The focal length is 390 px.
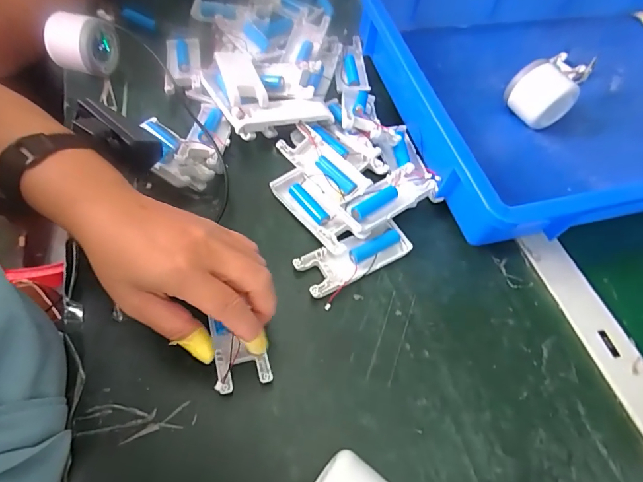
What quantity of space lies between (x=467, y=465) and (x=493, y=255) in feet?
0.601

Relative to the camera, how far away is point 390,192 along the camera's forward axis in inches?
14.61

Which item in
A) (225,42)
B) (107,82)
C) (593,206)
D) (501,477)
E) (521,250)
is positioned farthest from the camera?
(225,42)

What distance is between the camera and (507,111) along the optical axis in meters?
0.467

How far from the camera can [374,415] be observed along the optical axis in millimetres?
295

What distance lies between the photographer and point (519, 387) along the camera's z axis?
31.6 cm

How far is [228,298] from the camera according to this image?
0.822ft

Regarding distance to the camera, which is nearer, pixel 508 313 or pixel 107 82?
pixel 508 313

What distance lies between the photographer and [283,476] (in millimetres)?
271

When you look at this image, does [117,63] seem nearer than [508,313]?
No

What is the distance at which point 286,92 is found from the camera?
42.8cm

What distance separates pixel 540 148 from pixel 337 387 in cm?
35.9

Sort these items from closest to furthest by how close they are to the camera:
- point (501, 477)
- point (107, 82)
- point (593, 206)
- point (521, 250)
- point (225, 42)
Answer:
point (501, 477) → point (593, 206) → point (521, 250) → point (107, 82) → point (225, 42)

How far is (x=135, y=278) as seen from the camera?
9.29 inches

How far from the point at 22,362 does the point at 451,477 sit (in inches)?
11.54

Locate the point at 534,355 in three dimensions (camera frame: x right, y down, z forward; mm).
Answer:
(178, 96, 331)

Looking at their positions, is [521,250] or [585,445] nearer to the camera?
[585,445]

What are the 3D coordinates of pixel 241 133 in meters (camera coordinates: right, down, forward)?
(-0.082, -0.110, 0.399)

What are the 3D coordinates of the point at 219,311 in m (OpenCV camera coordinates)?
(-0.065, 0.045, 0.246)

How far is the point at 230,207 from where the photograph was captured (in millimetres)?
371

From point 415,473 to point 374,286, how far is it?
0.144 m

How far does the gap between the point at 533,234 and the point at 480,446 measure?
0.201 metres

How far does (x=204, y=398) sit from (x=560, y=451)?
0.881 feet
